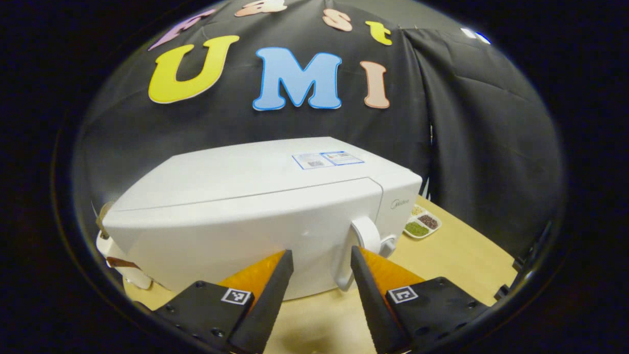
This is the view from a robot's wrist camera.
Which of the spot at pixel [223, 286] and the spot at pixel [398, 151] is at the greater distance from the camera?
Answer: the spot at pixel [398, 151]
Report the depth value at the spot at pixel [300, 187].
Answer: 0.153 meters
I need to know which of the spot at pixel [274, 94] and the spot at pixel [372, 142] is farther from the camera.
Answer: the spot at pixel [372, 142]
Depth of the spot at pixel [292, 206] from the viewer?
Answer: 0.127 meters
